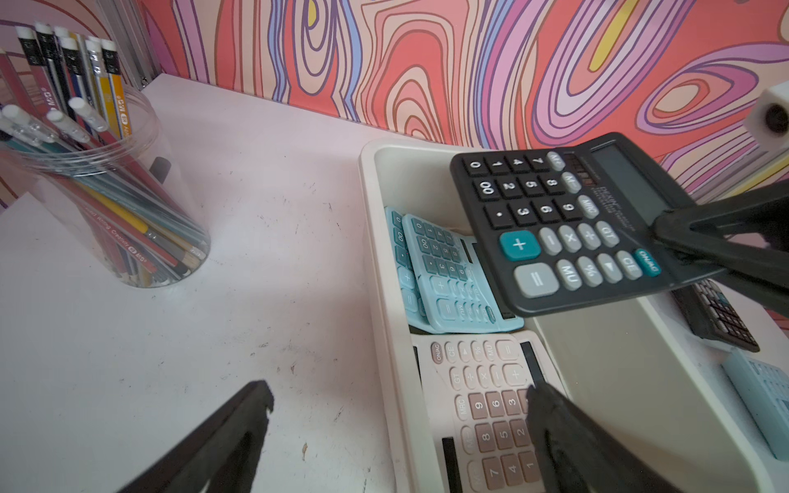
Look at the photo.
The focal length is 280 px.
- To drag the black calculator at (563, 208) away from the centre of the photo, which way should it be pulled, right or left?
- right
- Seen from the camera, to align the gripper with the black calculator at (563, 208), should I move the black calculator at (563, 208) left or right?
- left
